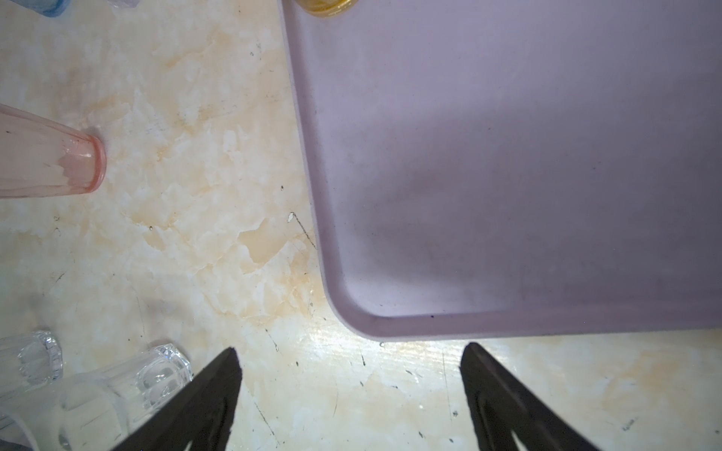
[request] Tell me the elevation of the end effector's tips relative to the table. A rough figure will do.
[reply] 7 cm
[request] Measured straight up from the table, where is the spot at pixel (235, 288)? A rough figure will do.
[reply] 0 cm
